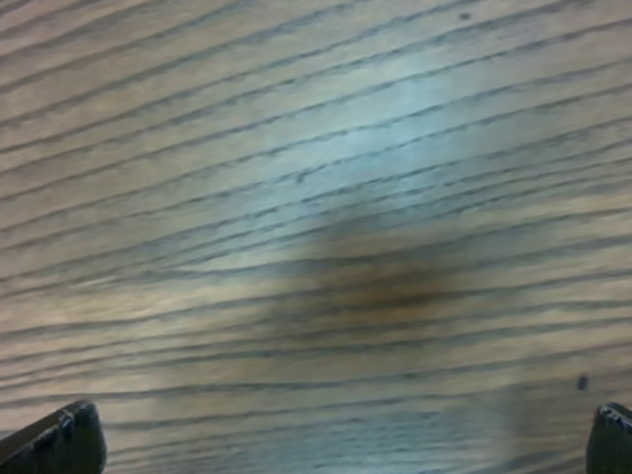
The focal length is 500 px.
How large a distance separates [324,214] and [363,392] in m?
0.054

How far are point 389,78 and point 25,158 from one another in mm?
113

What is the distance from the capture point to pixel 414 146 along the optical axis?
0.473ft

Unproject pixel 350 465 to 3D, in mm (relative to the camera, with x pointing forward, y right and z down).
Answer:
(147, 10, 68)

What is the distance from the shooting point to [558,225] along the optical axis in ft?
0.457

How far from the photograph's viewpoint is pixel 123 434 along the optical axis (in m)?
0.155

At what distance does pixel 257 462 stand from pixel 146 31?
13.3 cm

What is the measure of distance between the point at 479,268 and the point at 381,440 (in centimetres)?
5.8

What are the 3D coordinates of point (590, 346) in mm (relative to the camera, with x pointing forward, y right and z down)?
(139, 79, 31)

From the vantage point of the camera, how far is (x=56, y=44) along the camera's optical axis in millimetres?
156

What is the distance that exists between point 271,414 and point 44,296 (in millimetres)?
79

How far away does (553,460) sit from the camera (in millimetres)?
140

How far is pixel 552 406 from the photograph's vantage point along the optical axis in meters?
0.140

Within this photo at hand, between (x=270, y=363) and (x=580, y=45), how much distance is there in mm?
128

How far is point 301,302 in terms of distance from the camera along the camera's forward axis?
148 millimetres

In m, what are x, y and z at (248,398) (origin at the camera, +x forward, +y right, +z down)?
(0.150, -0.020, 0.048)

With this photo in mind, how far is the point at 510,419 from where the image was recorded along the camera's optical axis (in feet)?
0.464

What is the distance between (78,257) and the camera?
15.6 cm
